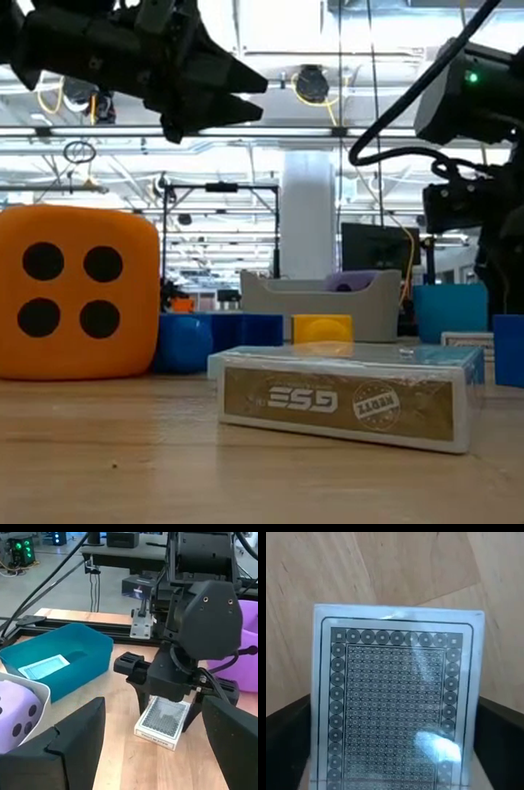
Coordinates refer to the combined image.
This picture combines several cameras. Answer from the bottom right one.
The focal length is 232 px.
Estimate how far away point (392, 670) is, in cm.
8.8
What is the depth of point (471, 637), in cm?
8.6
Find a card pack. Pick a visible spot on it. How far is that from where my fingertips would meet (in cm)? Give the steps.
Where the fingertips would meet: at (388, 701), depth ≈ 10.9 cm
Card pack: at (395, 710), depth ≈ 8.9 cm
Ahead = object depth - fingertip depth = 8.9 - 10.9 = -2.0 cm
Right of the fingertips ≈ 0.1 cm
Down from the fingertips ≈ 0.0 cm
Distance = √(ahead² + right² + down²) = √((-2.0)² + 0.1² + 0.0²) = 2.0 cm
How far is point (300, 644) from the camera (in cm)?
10.4
